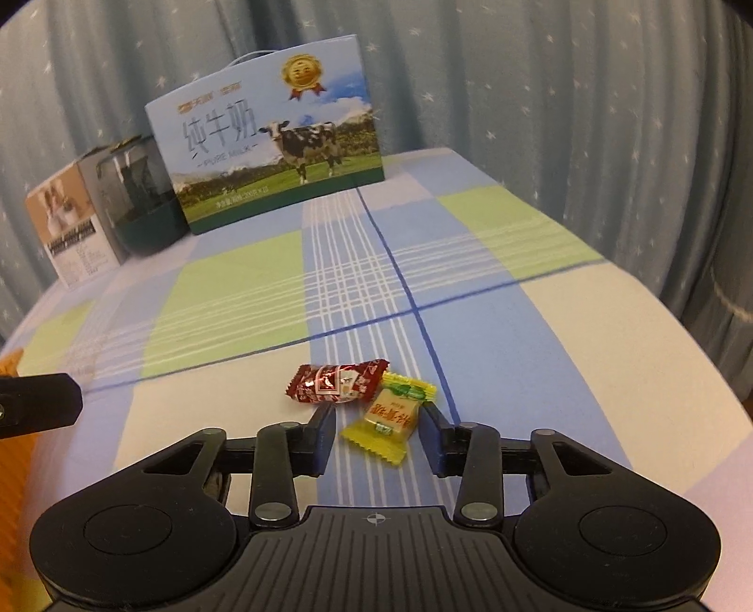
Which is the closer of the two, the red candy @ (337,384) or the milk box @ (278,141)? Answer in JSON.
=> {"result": "red candy"}
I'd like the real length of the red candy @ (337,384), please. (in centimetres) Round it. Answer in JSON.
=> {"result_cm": 5}
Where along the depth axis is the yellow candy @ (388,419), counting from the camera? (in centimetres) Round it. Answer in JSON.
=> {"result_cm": 17}
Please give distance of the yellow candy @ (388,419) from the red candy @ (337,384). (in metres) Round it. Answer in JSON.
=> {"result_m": 0.03}
